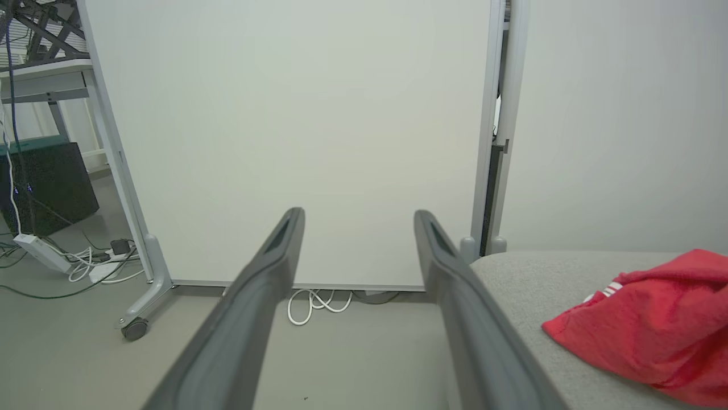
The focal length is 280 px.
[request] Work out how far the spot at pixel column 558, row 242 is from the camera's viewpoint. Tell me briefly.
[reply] Approximately 73.6cm.
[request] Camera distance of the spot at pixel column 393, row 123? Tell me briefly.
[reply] Depth: 66.8cm.
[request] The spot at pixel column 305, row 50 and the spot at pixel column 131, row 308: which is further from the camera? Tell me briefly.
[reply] The spot at pixel column 131, row 308 is further away.
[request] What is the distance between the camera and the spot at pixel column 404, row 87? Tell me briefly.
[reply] Depth: 63.7cm.
